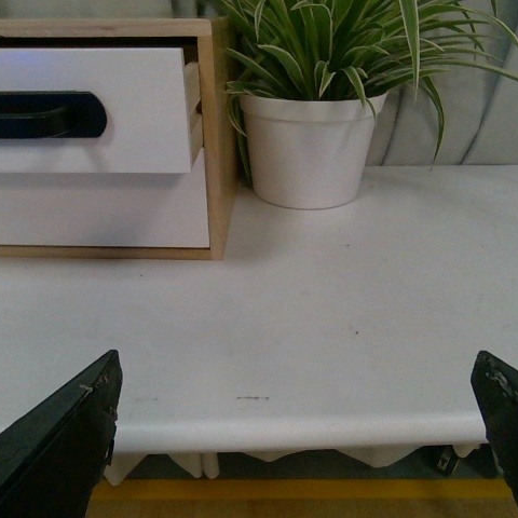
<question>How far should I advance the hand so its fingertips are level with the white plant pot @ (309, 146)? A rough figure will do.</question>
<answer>Approx. 41 cm.</answer>
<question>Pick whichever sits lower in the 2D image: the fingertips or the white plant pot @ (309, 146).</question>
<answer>The fingertips are lower in the 2D image.</answer>
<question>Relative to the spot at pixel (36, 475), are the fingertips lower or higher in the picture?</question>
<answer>The fingertips are higher in the picture.</answer>
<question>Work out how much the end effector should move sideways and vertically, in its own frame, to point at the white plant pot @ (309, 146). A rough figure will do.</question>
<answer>You'd move 5 cm to the right and 6 cm down.</answer>
